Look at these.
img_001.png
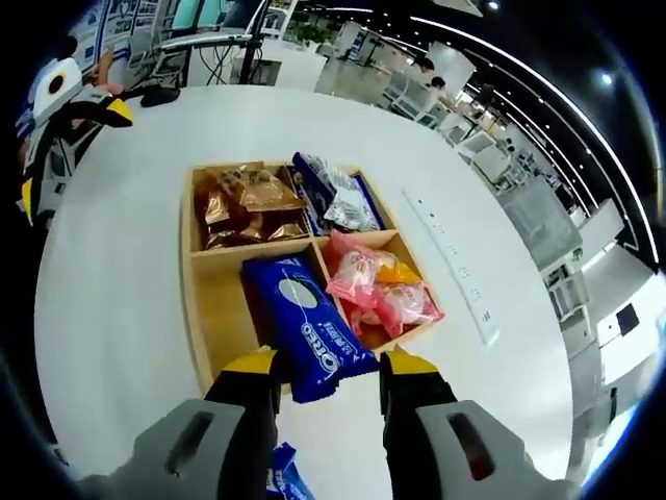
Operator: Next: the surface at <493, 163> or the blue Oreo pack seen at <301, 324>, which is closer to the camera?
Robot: blue Oreo pack seen at <301, 324>
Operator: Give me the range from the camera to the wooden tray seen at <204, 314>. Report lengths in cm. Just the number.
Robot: 14.9
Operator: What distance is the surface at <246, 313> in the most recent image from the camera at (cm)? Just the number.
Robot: 16.4
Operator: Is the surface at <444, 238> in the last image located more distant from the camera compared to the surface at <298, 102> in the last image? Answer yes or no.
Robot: No
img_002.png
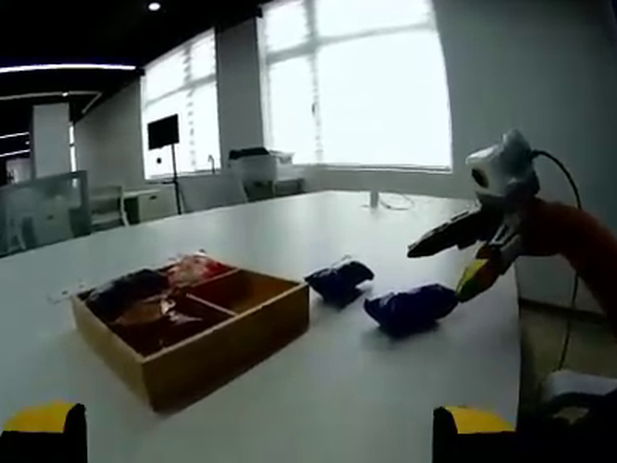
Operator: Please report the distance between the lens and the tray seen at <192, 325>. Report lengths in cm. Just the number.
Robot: 24.8
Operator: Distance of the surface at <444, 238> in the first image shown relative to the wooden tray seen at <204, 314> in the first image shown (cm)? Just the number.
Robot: 36.0
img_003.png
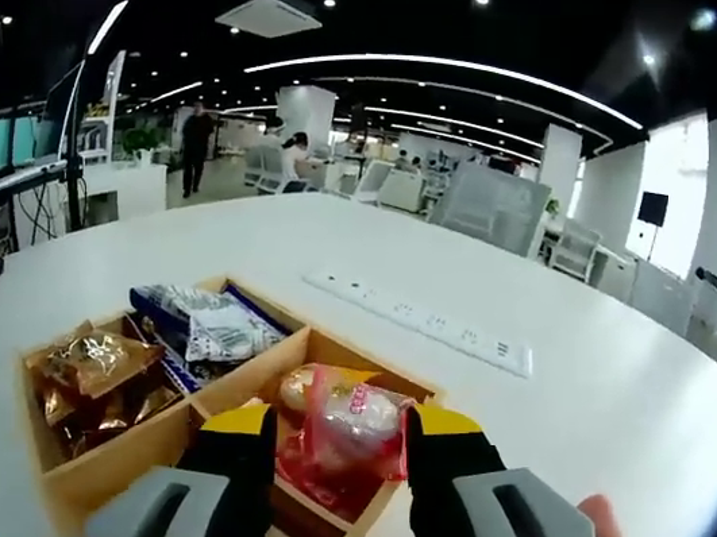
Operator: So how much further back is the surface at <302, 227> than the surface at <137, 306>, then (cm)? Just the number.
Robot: 43.0
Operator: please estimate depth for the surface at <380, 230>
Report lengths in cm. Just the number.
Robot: 67.0
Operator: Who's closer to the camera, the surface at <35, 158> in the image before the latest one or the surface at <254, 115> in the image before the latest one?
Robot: surface at <254, 115> in the image before the latest one
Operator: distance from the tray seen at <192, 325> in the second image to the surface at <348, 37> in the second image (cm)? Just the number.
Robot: 278.2
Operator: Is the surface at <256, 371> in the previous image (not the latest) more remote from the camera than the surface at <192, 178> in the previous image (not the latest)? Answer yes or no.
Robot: No
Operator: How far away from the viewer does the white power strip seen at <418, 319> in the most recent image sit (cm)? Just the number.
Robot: 31.8
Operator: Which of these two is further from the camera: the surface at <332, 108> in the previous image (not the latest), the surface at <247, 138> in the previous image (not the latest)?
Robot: surface at <247, 138> in the previous image (not the latest)
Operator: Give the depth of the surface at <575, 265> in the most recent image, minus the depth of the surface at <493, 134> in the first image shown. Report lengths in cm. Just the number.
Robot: -115.3
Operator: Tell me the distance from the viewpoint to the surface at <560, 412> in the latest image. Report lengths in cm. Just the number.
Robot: 19.7
